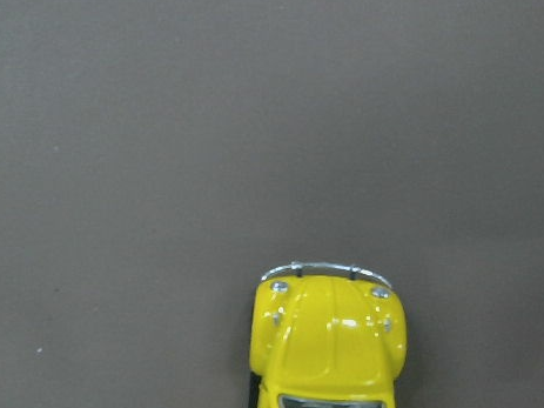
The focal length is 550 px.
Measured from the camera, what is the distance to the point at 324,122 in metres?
0.205

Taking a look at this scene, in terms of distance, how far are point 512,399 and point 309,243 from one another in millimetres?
87

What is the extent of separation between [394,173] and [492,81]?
0.052 meters

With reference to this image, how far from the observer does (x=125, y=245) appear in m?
0.195

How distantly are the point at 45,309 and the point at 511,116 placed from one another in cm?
18.4

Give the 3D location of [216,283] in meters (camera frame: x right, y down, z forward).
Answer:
(-0.020, 0.029, 0.194)

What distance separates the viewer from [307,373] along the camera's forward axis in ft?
0.532

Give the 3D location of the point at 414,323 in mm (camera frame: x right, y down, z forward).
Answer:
(50, 42, 196)

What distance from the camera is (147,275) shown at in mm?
193

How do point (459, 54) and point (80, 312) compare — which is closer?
point (80, 312)

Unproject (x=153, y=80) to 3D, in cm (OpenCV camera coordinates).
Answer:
(-4.5, -4.7, 20.4)

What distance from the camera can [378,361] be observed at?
6.49 inches

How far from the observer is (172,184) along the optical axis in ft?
0.651

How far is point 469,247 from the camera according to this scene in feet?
0.659

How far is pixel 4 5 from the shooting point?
0.205 m

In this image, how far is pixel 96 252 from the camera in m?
0.194

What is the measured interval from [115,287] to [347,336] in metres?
0.083

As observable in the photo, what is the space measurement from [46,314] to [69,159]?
0.187 ft

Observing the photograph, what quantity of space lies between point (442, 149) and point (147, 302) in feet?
0.397
